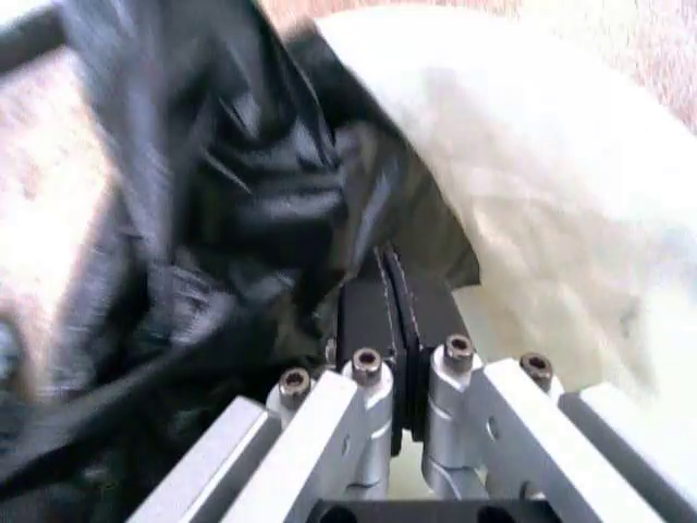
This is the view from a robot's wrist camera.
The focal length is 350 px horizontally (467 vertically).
Is the camera closer to pixel <608, 26> than to pixel <52, 104>? Return a boolean.
true
What's the camera depth reading for pixel <57, 129>? Tell me briefly.
The camera is separated from pixel <57, 129> by 494 millimetres.
What is the Euclidean distance between pixel <614, 36> and pixel <648, 50>? Tell me briefly.
From pixel <614, 36> to pixel <648, 50> it is 30 millimetres.
closer to camera: pixel <614, 36> or pixel <16, 92>? Answer in a sentence.
Out of pixel <614, 36> and pixel <16, 92>, closest to the camera is pixel <614, 36>.
I'm wondering how far pixel <52, 104> is from pixel <608, 26>. Answer in a sentence.
Pixel <52, 104> lies at a distance from pixel <608, 26> of about 692 millimetres.
Can you tell me whether pixel <48, 231> or pixel <648, 50> is closer to the camera? Answer in a sentence.
Between pixel <648, 50> and pixel <48, 231>, the nearer to the camera turns out to be pixel <648, 50>.
